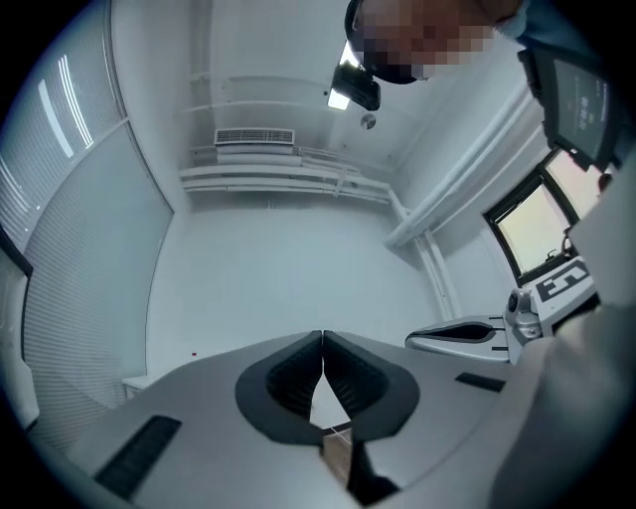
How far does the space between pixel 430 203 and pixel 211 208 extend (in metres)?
2.676

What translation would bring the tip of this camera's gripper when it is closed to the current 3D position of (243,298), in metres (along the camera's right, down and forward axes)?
(-0.738, 0.361, 1.212)

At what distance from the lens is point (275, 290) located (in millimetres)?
1441

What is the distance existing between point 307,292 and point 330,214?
3.928ft

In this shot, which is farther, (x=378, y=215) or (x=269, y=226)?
(x=378, y=215)

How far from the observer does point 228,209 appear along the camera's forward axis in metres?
1.763

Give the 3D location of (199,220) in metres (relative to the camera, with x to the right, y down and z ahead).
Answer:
(-1.527, -0.449, 1.573)

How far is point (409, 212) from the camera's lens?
6.091ft

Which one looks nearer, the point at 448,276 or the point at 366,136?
the point at 448,276

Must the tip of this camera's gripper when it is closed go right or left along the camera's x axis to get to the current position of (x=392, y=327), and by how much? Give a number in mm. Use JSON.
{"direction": "right", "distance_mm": 814}

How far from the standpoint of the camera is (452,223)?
5.084 feet

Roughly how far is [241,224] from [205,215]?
546 mm

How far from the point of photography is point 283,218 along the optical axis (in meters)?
1.902

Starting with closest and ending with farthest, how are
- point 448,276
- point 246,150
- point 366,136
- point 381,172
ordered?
point 246,150
point 448,276
point 366,136
point 381,172

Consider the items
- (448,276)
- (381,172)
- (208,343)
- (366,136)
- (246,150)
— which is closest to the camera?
(208,343)

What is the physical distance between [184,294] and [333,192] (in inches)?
82.80

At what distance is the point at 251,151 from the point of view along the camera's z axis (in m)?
1.416

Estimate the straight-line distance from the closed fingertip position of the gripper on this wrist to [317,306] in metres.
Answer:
1.437

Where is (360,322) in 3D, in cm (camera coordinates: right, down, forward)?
(42.3, 71.0, 148.6)

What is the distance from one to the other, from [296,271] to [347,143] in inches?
76.89

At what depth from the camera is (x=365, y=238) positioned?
2075 mm

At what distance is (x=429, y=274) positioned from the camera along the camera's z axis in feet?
5.663

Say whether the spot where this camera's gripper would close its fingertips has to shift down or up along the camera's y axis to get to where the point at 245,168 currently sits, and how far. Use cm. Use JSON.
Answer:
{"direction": "up", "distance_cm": 104.8}

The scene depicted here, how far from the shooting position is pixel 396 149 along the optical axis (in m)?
1.966

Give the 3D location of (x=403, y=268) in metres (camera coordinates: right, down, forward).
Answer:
(1.197, 0.190, 1.984)

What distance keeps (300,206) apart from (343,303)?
142.6 centimetres
